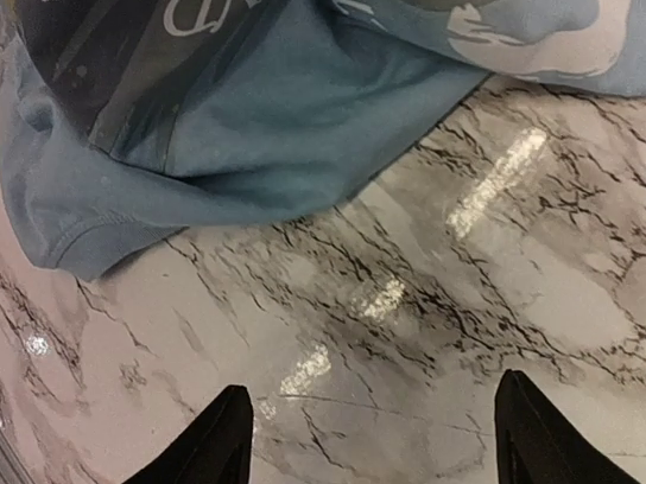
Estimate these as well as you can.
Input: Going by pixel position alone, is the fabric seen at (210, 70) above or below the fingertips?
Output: above
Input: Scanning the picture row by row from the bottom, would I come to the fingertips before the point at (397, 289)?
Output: yes
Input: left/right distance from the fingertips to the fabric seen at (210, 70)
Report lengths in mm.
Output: left 45
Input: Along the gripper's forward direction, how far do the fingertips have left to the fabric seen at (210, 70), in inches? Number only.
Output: 2.2
